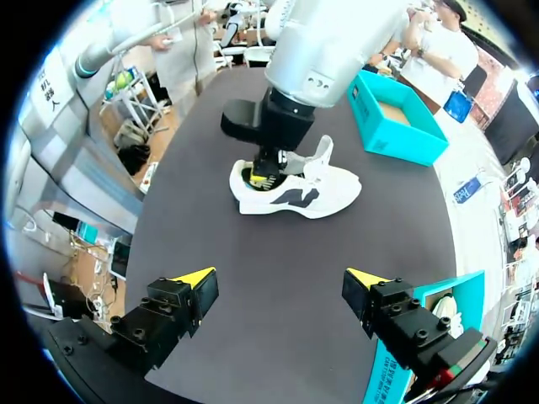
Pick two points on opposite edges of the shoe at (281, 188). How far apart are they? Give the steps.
Real size ≈ 24.6 cm
Endpoints: (238, 201), (345, 170)
Size in the image = √((345 - 238)² + (201 - 170)²) = 111 px
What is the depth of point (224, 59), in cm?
148.9
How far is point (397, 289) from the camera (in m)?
0.066
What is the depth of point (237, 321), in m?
0.301
